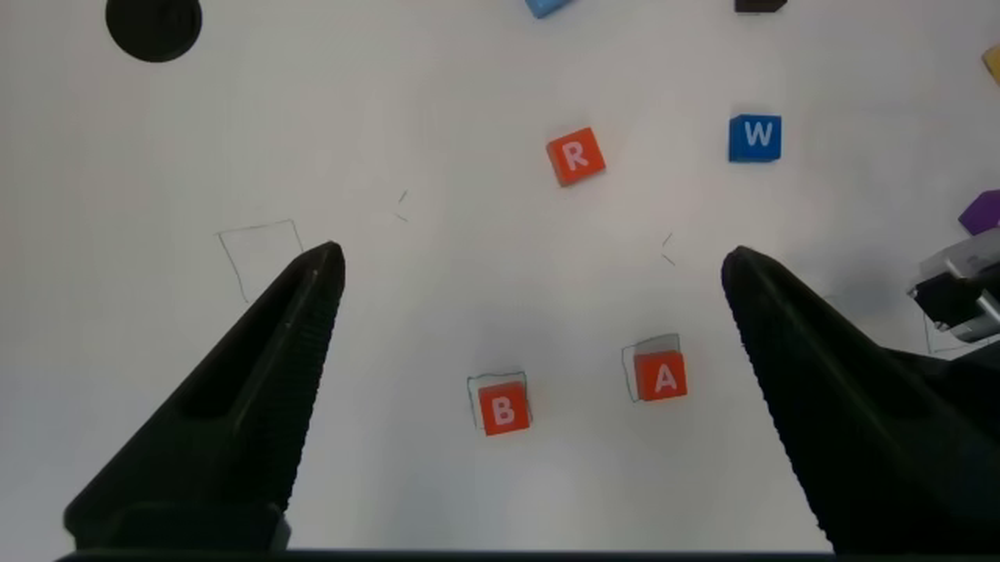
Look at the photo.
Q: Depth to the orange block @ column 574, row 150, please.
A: 33.0 cm
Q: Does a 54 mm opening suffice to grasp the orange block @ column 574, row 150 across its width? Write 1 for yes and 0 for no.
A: 1
